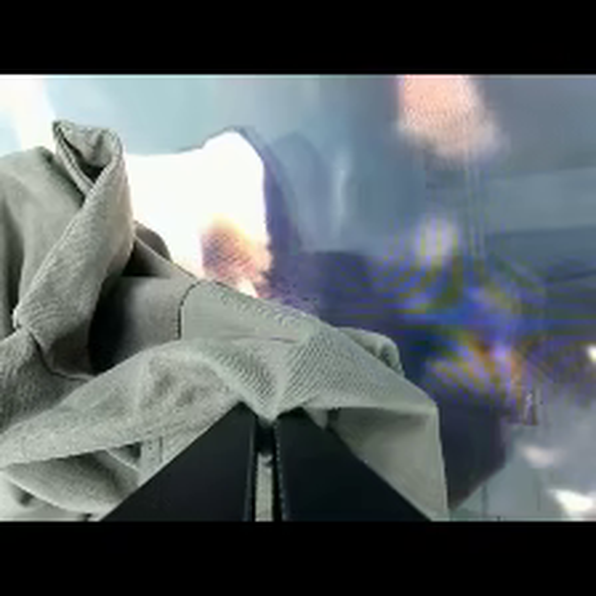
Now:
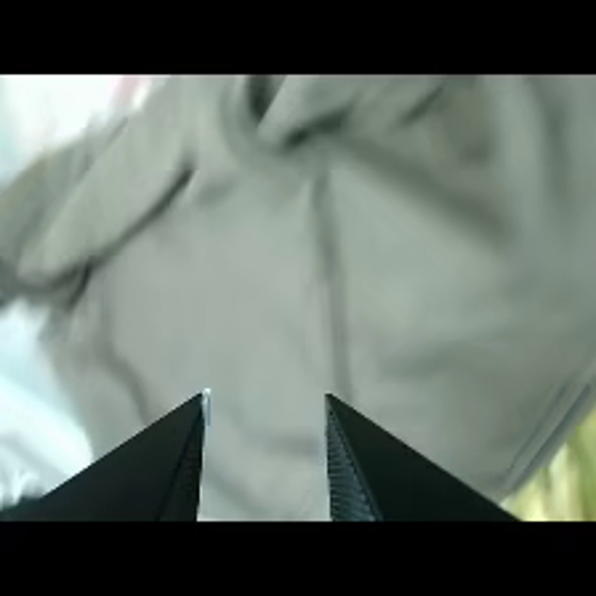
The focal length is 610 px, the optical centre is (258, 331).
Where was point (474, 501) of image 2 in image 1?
on the gripper
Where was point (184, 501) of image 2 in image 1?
on the gripper
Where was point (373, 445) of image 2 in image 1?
on the gripper
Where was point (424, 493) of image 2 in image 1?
on the gripper
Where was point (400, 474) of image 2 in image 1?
on the gripper
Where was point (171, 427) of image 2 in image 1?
on the gripper
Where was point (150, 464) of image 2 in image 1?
on the gripper
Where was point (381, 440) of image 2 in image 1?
on the gripper
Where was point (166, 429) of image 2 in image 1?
on the gripper
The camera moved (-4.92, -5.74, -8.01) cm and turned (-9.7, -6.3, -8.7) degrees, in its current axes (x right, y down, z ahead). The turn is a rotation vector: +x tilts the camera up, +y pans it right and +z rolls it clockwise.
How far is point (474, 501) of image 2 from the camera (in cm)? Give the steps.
Match in image 1: it moves with the camera, so can't triangulate
Depth by eye ~ 12.8 cm
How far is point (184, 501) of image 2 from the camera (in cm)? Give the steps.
Match in image 1: it moves with the camera, so can't triangulate
Depth by eye ~ 16.8 cm
